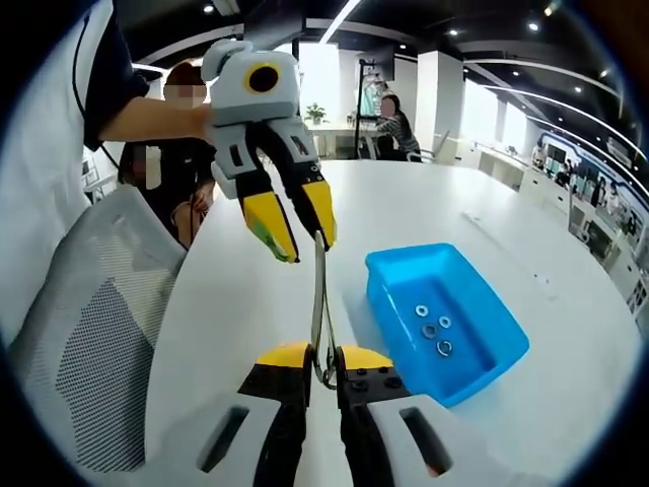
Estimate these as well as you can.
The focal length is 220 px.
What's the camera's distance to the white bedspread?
Not in the image
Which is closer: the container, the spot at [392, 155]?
The container
